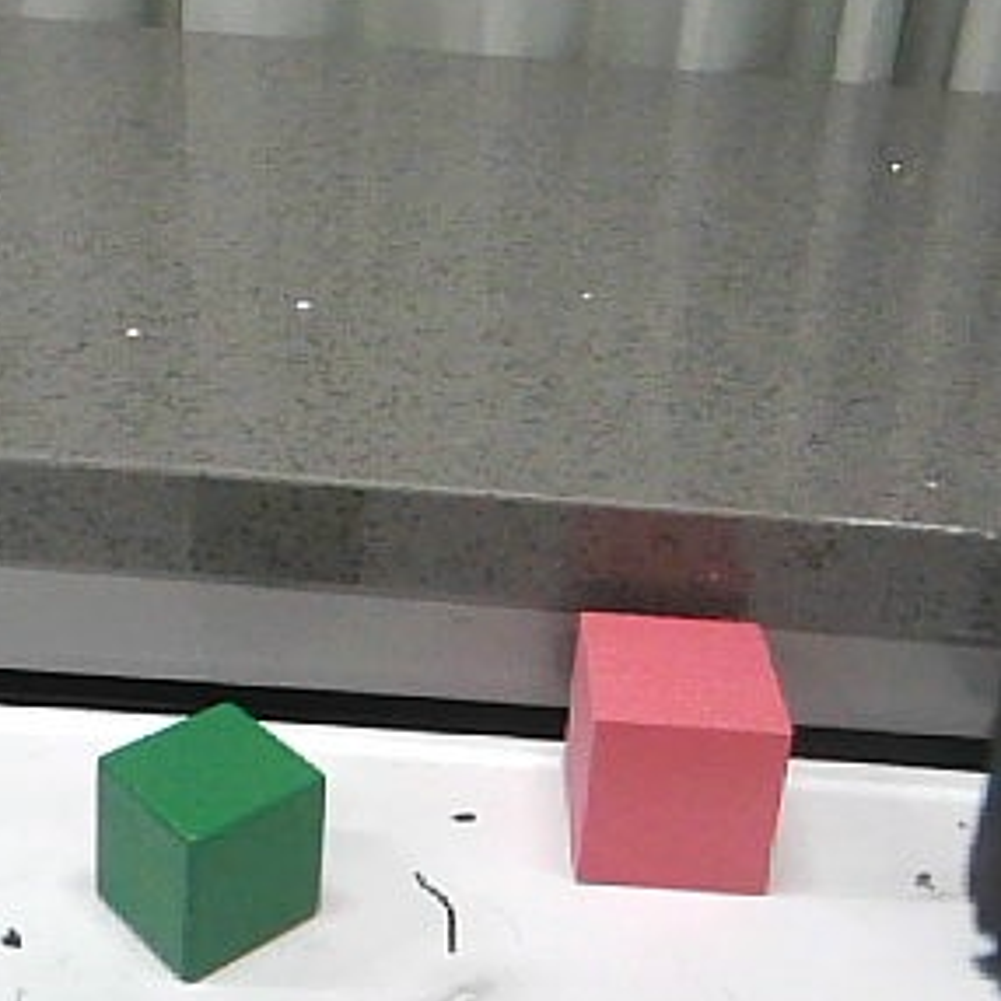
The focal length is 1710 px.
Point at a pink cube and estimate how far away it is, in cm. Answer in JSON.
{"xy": [680, 729], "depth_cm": 50.6}
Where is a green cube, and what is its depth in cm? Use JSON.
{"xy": [204, 810], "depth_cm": 47.3}
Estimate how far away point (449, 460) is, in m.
0.579
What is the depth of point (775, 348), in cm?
69.6
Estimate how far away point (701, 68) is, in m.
1.152
